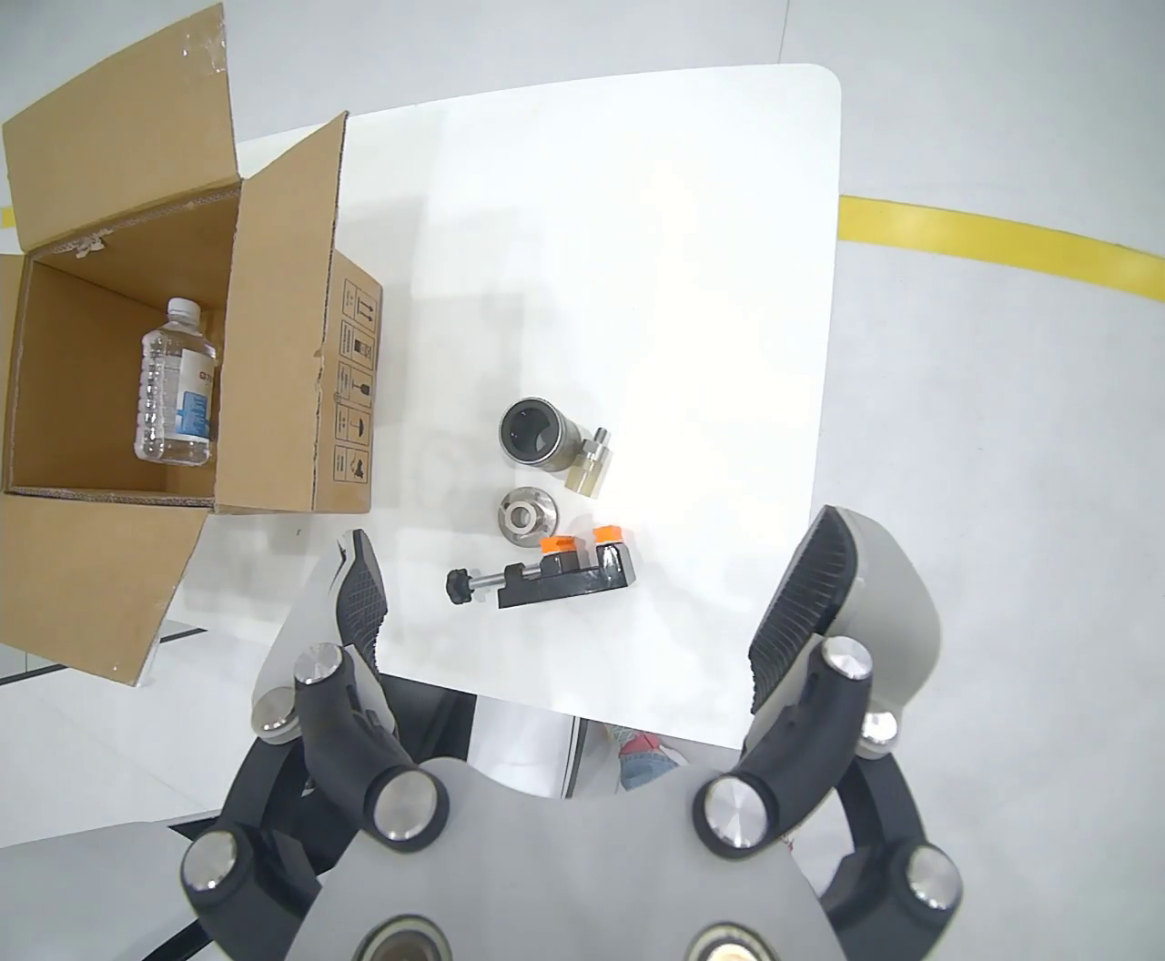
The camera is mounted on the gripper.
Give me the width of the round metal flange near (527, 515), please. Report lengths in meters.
About 0.054 m, judging by the image.
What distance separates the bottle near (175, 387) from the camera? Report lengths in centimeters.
Estimated at 45.7 cm.
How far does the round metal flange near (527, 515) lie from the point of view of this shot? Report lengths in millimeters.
Approximately 399 mm.
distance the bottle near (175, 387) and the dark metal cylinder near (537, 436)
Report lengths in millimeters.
Roughly 425 mm.
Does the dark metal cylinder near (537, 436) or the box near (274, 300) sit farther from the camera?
The dark metal cylinder lies farther out.
